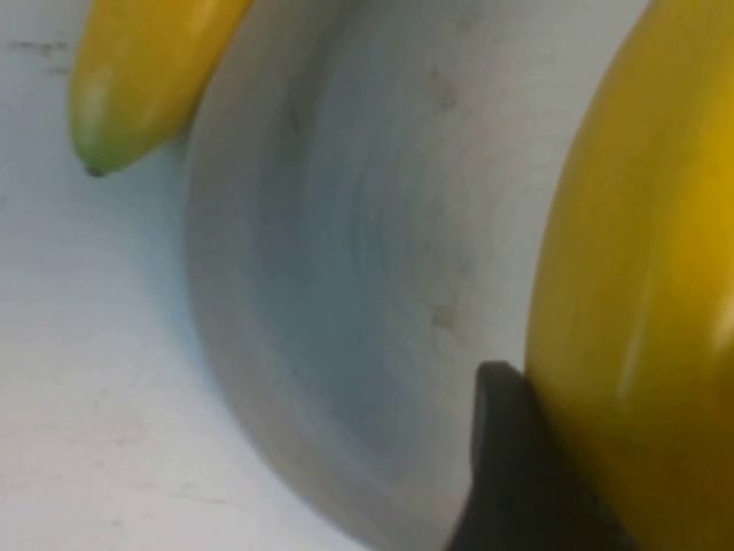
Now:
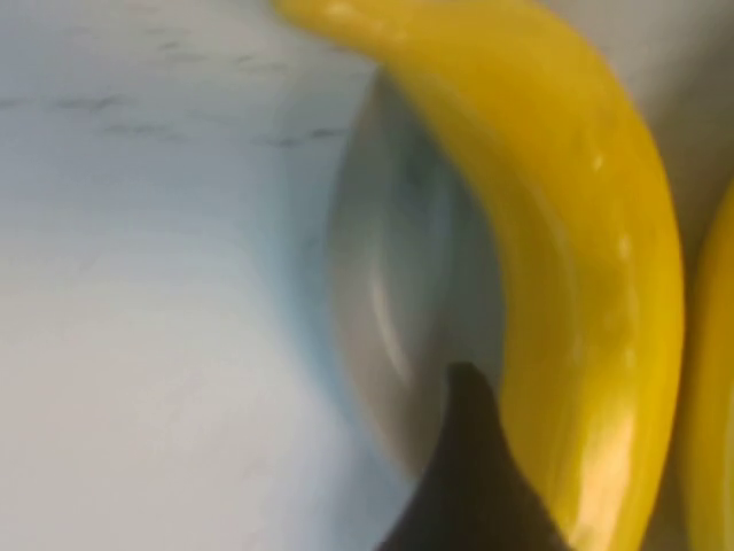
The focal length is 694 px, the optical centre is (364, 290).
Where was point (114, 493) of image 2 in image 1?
[27, 424]
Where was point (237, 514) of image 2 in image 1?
[147, 460]
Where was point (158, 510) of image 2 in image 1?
[69, 447]
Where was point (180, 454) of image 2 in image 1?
[97, 389]
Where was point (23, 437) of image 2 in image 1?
out of view
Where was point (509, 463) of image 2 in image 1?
on the gripper
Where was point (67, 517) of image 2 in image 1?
out of view
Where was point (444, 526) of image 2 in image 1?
on the gripper
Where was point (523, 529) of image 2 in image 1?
on the gripper
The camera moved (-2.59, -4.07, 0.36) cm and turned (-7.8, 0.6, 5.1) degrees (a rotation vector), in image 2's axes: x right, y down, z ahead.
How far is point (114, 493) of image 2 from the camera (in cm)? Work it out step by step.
Match in image 1: (27, 424)
Lens distortion: small
Corrected for the turn = (27, 424) rotated by (7.8, -0.6, -5.1) degrees = (34, 358)
Disparity in y = 358 − 493 = -135 px
Pixels from centre = 358 − 290 = 68 px
Depth = (focal length × move down − pixels from centre × move ahead) / disparity = (694 × (-4.07) − 68 × 0.36) / (-135) = (-2824.58 − 24.48) / (-135) = -2849.06 / (-135) = 21.1 cm
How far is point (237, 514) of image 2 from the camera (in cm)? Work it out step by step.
Match in image 1: (147, 460)
Lens distortion: small
Corrected for the turn = (147, 460) rotated by (7.8, -0.6, -5.1) degrees = (156, 381)
Disparity in y = 381 − 514 = -133 px
Pixels from centre = 381 − 290 = 91 px
Depth = (focal length × move down − pixels from centre × move ahead) / disparity = (694 × (-4.07) − 91 × 0.36) / (-133) = (-2824.58 − 32.76) / (-133) = -2857.34 / (-133) = 21.5 cm
